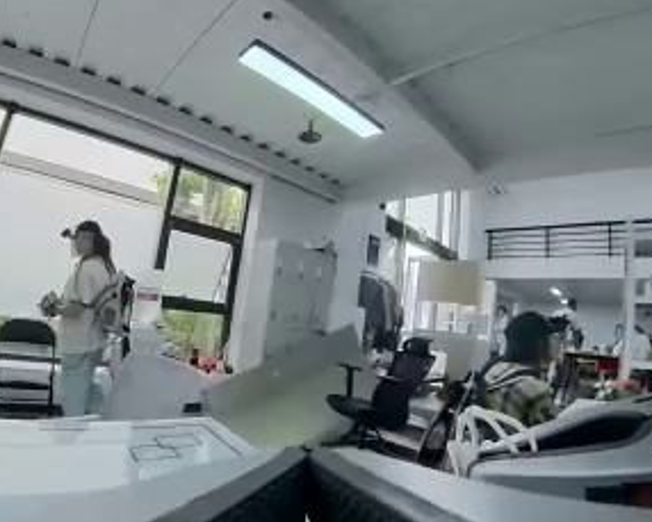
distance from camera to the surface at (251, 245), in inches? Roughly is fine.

149

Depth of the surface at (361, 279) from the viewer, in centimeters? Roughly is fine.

451

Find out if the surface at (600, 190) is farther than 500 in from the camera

no

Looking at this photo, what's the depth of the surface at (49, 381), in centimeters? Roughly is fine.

207

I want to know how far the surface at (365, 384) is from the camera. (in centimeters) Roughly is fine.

337

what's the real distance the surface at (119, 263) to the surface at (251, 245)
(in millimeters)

1412

